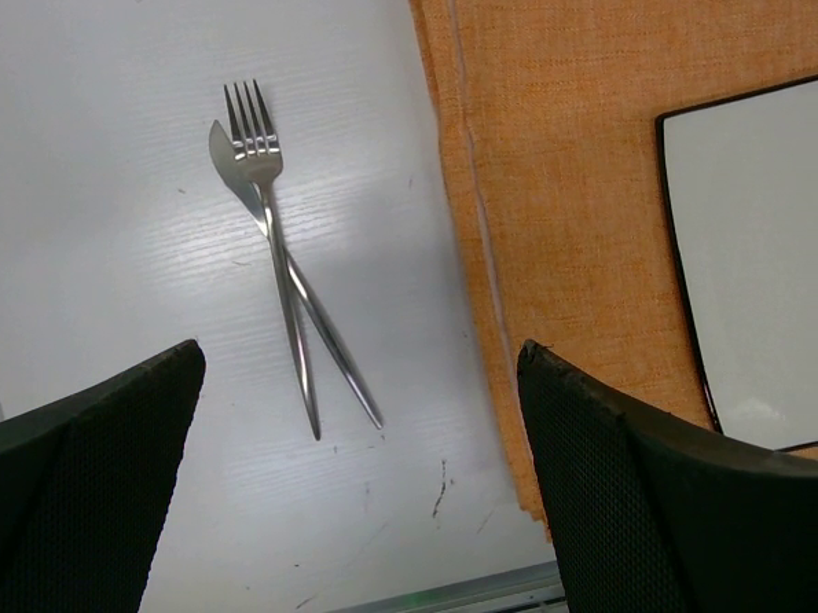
The distance separating the woven orange cloth at <557, 55> from the fingertips is 24.5 cm.
Compared with the jaws, the fork at <255, 138> is off to the left.
The axial distance from the jaws to the fork at <255, 138> is 19.1 cm.
